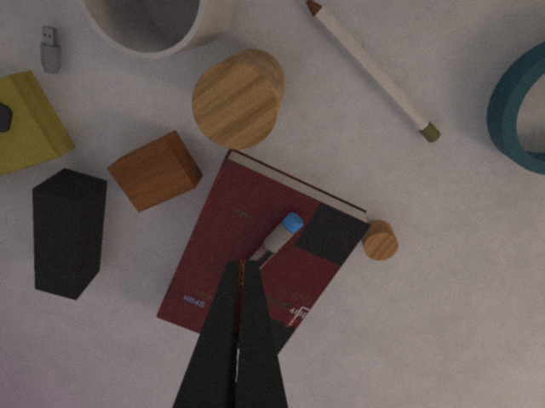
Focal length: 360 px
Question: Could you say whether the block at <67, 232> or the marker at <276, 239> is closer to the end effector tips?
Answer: the marker

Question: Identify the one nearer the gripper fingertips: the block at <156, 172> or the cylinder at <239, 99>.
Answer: the cylinder

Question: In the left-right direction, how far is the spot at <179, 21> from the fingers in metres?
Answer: 0.052 m left

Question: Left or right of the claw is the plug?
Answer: left

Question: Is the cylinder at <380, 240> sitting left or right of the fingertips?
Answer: right

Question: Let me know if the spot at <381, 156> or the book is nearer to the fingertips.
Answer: the book

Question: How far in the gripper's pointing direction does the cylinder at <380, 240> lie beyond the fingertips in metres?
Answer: approximately 0.123 m

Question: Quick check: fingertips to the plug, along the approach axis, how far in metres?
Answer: approximately 0.189 m

